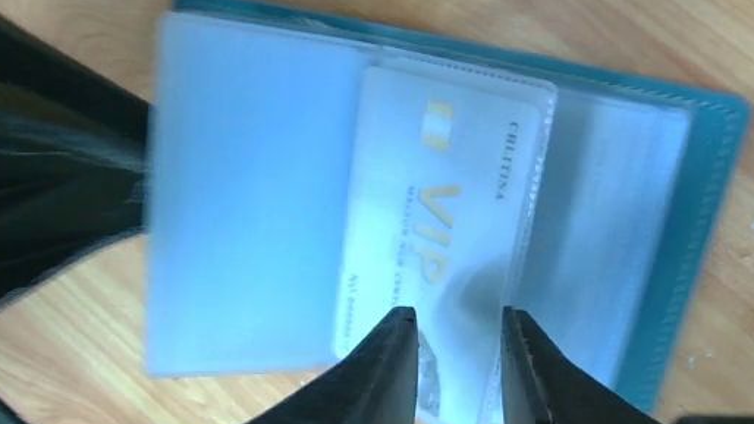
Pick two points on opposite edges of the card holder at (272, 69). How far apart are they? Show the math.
Real size ≈ 13.9 cm
Edge pixels: (151, 180), (689, 290)
Apparent size = √((689 - 151)² + (290 - 180)²) = 549 px
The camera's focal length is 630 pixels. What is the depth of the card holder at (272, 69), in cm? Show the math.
Depth = focal length × real size / apparent size = 630 × 13.9 / 549 = 16.0 cm
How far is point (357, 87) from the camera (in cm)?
16.3
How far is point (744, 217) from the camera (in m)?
0.156
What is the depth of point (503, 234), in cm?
14.7
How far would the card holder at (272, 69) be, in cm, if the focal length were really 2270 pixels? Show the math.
Depth = focal length × real size / apparent size = 2270 × 13.9 / 549 = 57.5 cm
